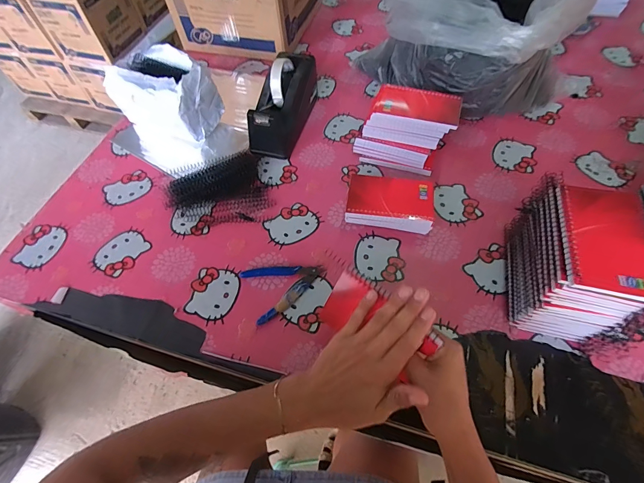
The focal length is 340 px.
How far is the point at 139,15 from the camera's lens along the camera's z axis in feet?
6.39

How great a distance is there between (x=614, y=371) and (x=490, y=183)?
0.32 m

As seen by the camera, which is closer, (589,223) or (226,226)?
(589,223)

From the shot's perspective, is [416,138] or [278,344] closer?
[278,344]

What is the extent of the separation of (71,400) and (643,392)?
166.0cm

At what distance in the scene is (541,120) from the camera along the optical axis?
682 mm

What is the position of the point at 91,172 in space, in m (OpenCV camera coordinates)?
(-0.441, -0.132, 0.656)

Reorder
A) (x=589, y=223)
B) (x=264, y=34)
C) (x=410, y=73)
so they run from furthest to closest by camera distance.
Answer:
(x=264, y=34) > (x=410, y=73) > (x=589, y=223)

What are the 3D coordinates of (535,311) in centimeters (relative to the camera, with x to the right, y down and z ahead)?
(25.4, 8.3, 40.8)

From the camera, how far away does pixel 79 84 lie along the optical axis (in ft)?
6.67

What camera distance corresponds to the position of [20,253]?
0.56 metres

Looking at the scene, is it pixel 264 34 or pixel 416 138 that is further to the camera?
pixel 264 34

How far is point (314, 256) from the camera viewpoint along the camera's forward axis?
1.736ft

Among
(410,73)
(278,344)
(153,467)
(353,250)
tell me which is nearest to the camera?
(153,467)

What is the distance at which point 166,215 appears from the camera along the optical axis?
0.58m

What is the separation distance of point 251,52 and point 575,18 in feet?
2.18

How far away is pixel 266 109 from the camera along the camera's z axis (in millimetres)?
611

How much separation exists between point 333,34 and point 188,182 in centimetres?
59.2

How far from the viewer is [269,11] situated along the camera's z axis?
0.74 metres

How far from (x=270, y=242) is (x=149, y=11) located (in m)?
2.16

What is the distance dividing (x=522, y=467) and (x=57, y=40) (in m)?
2.56

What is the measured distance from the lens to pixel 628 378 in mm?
423

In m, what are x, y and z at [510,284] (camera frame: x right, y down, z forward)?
(0.262, 0.059, 0.476)
